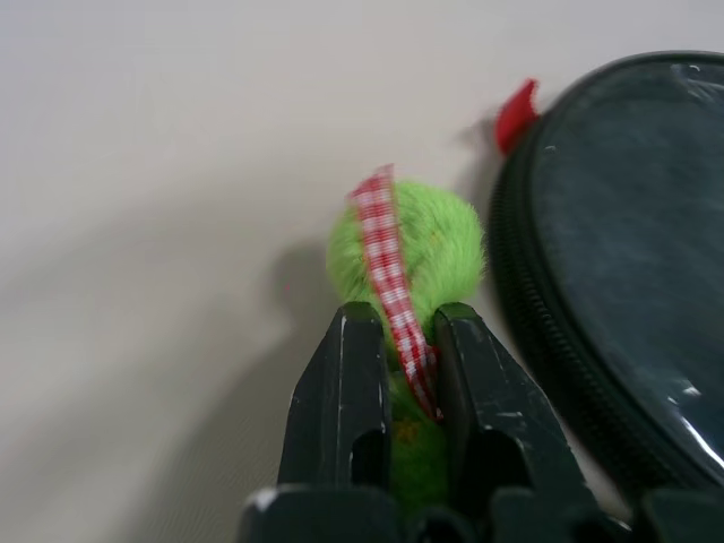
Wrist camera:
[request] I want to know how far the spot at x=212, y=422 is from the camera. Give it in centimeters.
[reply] about 9.6 centimeters
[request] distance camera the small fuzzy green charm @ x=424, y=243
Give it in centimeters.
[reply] about 9.8 centimeters
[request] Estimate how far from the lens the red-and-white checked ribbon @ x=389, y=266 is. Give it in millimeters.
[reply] about 92 millimeters
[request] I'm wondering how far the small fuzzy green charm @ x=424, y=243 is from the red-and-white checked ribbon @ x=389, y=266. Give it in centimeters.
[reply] about 1.1 centimeters
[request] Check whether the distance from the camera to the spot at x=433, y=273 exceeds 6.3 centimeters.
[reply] yep
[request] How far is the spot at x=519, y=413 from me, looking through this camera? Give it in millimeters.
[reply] about 64 millimeters
